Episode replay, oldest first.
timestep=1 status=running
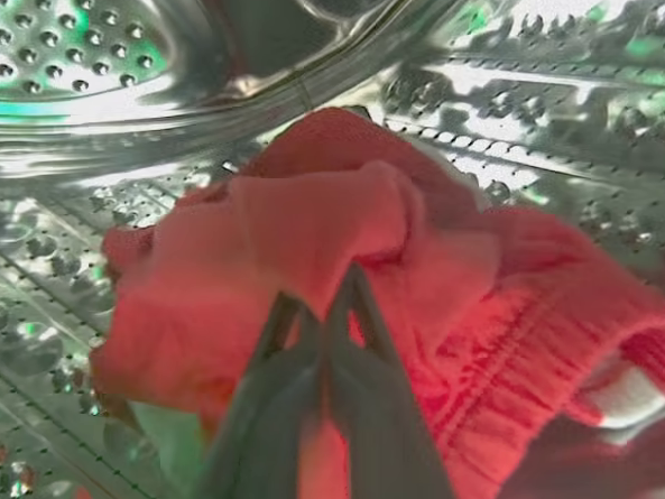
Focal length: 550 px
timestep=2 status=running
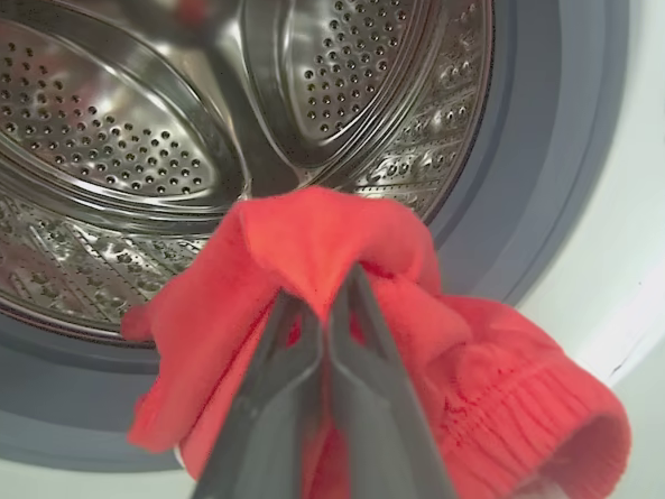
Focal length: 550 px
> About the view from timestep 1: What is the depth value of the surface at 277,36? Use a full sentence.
The depth of the surface at 277,36 is 0.359 metres.
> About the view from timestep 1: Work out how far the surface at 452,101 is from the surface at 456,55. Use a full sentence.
The actual distance between the surface at 452,101 and the surface at 456,55 is close to 0.037 metres.
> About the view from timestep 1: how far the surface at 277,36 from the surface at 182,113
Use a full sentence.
The estimated distance from the surface at 182,113 to the surface at 277,36 is 0.081 metres.
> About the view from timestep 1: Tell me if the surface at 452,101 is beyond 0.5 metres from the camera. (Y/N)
N
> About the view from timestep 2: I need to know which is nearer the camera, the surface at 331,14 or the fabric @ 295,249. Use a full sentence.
Comparing the surface at 331,14 and the fabric @ 295,249, the smaller distance from the camera belongs to the fabric @ 295,249.
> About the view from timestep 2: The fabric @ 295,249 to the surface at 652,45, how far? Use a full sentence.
From the fabric @ 295,249 to the surface at 652,45 it is 0.188 metres.
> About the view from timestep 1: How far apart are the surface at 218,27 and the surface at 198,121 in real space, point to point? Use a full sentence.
Taking depth into account, the surface at 218,27 and the surface at 198,121 are 0.061 metres apart.
